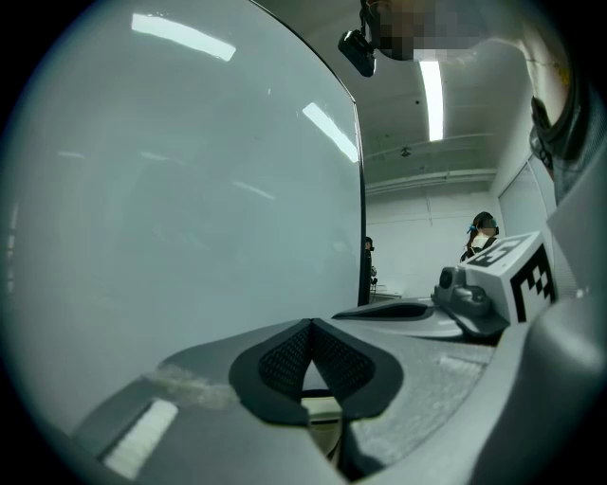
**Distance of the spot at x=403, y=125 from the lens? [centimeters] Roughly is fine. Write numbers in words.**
one hundred ninety-eight centimetres

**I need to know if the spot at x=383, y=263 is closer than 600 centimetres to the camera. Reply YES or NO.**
YES

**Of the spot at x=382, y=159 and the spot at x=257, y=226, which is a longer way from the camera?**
the spot at x=382, y=159

